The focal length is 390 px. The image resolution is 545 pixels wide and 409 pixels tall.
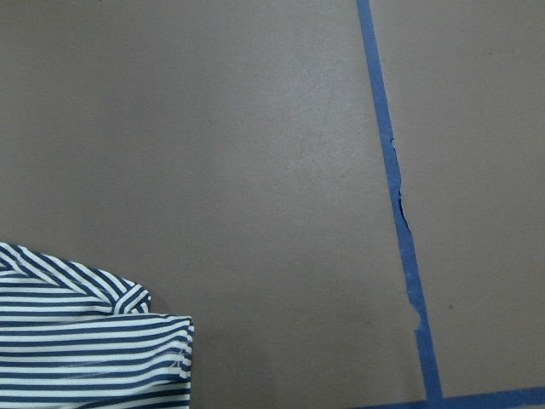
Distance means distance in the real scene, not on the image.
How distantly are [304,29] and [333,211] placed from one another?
153 mm

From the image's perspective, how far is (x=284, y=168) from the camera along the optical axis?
283mm

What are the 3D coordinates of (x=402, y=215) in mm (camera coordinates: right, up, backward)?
(89, -8, -273)

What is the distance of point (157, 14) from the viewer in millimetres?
321

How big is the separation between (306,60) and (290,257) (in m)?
0.156

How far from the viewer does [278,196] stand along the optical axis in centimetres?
27.7

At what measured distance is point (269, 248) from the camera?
0.267 meters

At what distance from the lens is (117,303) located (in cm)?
25.1

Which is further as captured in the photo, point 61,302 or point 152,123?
point 152,123

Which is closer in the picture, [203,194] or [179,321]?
[179,321]

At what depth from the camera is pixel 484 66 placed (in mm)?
307

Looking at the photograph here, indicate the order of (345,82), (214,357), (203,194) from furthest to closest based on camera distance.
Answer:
(345,82)
(203,194)
(214,357)

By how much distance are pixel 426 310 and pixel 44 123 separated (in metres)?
0.301

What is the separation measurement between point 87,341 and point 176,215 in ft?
0.314

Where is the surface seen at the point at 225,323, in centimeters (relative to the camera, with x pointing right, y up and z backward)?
(-3.1, -7.7, -25.4)

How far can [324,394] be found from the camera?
9.51 inches

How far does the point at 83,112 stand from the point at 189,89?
0.081m

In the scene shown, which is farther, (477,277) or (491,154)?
(491,154)

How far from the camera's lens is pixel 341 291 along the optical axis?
0.259 meters

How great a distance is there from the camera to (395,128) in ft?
0.958

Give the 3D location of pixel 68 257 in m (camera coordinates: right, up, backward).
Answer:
(-0.139, -0.037, -0.266)

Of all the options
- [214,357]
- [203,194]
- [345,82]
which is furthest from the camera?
[345,82]

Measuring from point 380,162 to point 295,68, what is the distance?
9.9 centimetres
